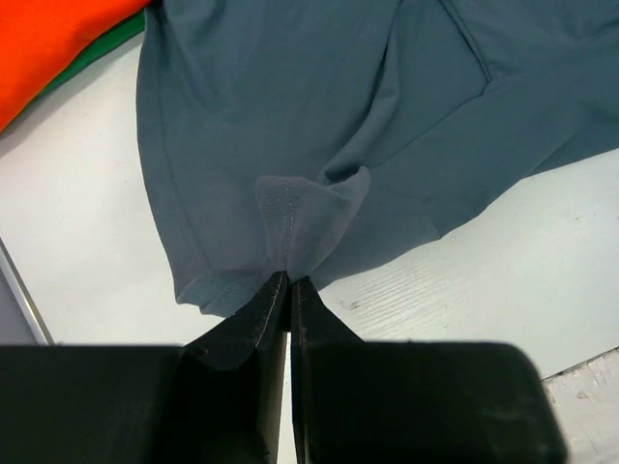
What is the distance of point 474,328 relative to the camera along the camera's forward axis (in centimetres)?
34.3

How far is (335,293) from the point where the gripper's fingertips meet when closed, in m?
0.205

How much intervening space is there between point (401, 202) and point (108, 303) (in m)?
0.294

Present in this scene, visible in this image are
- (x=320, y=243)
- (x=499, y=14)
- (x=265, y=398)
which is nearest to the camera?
(x=265, y=398)

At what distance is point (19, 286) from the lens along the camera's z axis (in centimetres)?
37.5

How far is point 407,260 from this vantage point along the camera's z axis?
34.3cm

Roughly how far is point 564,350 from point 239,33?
41.1 centimetres

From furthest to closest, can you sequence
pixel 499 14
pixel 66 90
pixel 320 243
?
1. pixel 66 90
2. pixel 499 14
3. pixel 320 243

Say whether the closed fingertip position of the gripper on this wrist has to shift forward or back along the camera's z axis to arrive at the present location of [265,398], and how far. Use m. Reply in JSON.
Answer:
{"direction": "back", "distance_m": 0.087}

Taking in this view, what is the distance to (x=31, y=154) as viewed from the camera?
36.3 cm

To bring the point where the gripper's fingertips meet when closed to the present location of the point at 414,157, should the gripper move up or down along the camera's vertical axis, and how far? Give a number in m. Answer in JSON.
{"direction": "up", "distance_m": 0.089}

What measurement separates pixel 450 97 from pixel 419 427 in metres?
0.354

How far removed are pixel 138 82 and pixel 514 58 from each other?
33.5cm

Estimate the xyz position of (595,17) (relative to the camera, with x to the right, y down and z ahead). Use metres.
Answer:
(0.246, -0.187, 0.319)

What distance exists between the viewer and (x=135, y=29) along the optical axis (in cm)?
34.1

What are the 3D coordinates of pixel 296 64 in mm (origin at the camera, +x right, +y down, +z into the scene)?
(-8, -157, 339)

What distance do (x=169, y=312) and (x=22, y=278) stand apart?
6.11 inches

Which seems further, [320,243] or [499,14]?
[499,14]

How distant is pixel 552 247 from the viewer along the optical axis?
13.14 inches

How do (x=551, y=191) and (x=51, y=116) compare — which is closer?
(x=551, y=191)

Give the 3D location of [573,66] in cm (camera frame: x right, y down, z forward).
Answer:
(22.9, -14.7, 31.9)

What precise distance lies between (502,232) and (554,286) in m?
0.068

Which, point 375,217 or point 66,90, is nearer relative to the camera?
point 375,217

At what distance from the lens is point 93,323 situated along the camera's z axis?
1.209ft

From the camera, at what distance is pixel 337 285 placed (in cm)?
34.8

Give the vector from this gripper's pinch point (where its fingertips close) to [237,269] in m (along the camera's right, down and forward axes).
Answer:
(-0.056, 0.011, 0.192)

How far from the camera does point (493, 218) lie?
1.102 feet
